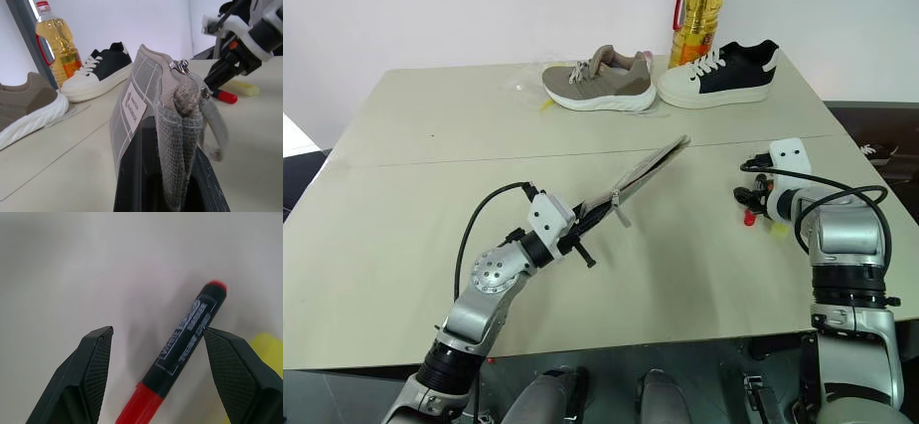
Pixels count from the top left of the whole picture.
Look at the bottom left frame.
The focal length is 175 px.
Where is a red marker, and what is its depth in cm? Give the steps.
Pixel: (183, 346)
Edge pixels: (162, 348), (185, 364)
Span in pixels = sqrt((185 - 162)^2 + (364 - 348)^2) = 28 px
True span ≈ 1.8 cm
Distance from the camera = focal length * true span / span in pixels = 175 * 1.8 / 28 = 11.2 cm
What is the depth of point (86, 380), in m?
0.06
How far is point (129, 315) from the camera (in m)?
0.14
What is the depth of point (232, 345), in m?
0.07
